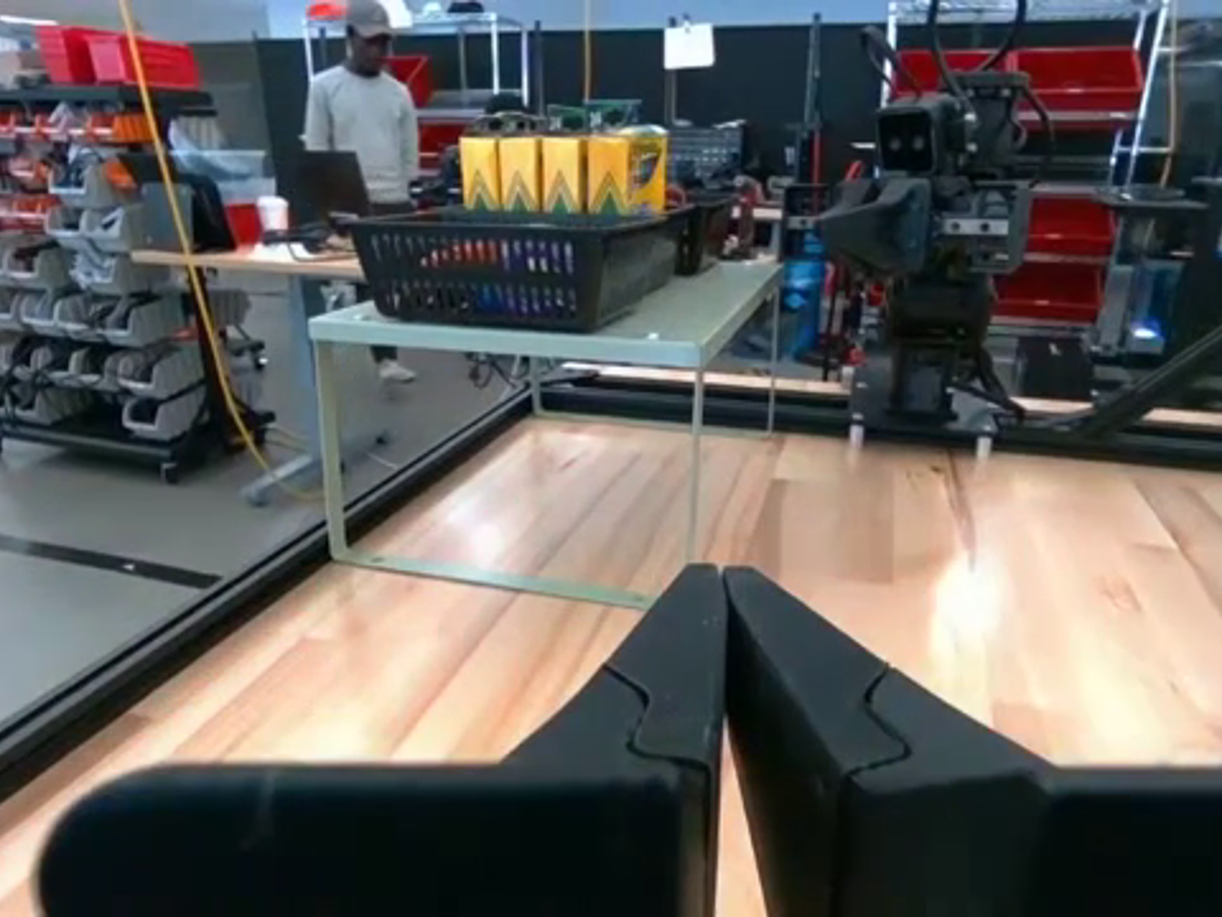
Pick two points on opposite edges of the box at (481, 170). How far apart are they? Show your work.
Real size ≈ 4.3 cm
Edges: (481, 138), (481, 207)
Size in pixels = 207 − 138 = 69 px
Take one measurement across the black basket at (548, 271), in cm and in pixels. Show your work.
Real size ≈ 5.8 cm
Edges: (510, 328), (515, 216)
Size in pixels = √((515 − 510)² + (328 − 216)²) = 112 px
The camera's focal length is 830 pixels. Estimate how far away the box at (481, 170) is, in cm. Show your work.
Distance from the camera = focal length × real size / size in pixels = 830 × 4.3 / 69 = 51.7 cm
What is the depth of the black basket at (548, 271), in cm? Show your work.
Distance from the camera = focal length × real size / size in pixels = 830 × 5.8 / 112 = 43.0 cm
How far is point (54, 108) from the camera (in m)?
2.45
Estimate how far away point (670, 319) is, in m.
0.47
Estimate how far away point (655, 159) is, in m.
0.55
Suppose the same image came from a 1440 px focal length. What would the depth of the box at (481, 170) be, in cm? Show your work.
Distance from the camera = focal length × real size / size in pixels = 1440 × 4.3 / 69 = 89.7 cm
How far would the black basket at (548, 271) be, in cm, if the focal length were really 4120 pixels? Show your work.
Distance from the camera = focal length × real size / size in pixels = 4120 × 5.8 / 112 = 213.4 cm
